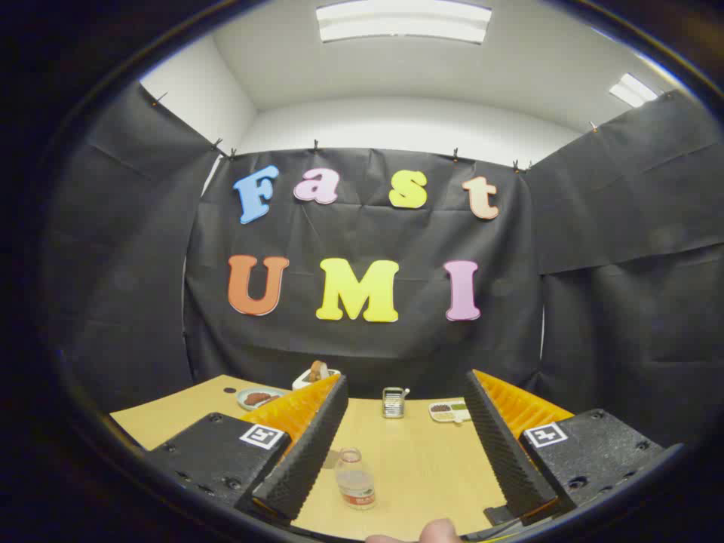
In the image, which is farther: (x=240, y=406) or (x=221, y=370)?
(x=221, y=370)

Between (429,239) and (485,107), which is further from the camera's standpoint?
(485,107)

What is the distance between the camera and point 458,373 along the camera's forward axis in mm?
910

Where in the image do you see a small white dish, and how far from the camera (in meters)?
[449, 411], 0.672 meters

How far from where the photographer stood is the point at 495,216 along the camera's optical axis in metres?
1.084

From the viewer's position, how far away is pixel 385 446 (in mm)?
510

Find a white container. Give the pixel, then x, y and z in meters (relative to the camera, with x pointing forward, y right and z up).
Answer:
(315,374), at (0.707, -0.158, -0.364)

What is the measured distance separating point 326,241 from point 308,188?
368mm

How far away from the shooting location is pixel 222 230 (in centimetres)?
119.5

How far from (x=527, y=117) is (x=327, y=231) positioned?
2.098 metres

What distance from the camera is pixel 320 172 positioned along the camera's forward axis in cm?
123.7

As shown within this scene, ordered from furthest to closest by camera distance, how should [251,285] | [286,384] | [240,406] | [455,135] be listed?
1. [455,135]
2. [251,285]
3. [286,384]
4. [240,406]

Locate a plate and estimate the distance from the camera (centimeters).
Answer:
(259, 397), 76.4 centimeters

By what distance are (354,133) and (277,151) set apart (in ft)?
1.710

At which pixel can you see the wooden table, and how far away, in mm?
(428, 460), 421 mm

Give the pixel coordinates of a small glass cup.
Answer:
[393,402]

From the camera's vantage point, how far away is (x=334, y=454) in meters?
0.464

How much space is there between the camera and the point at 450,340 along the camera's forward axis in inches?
37.35

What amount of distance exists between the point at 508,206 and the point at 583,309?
70.3 centimetres

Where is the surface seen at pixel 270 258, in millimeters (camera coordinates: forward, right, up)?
(1125, -440, 74)

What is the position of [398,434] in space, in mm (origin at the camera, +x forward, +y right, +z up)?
(572, 82, -547)

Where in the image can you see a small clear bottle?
(354, 478)

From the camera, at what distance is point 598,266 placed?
624mm
